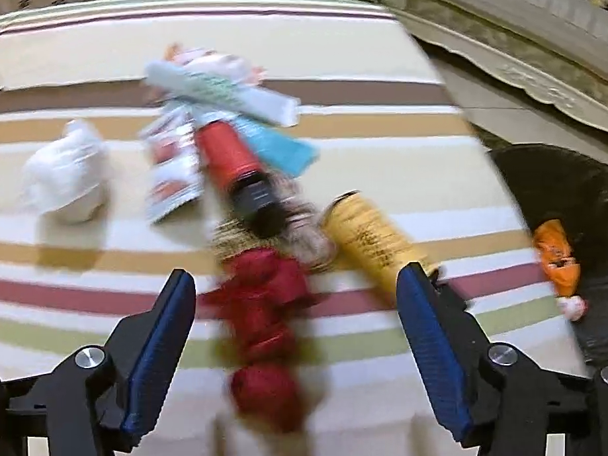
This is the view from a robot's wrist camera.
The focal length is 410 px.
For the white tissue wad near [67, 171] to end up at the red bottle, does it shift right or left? right
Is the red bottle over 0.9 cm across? yes
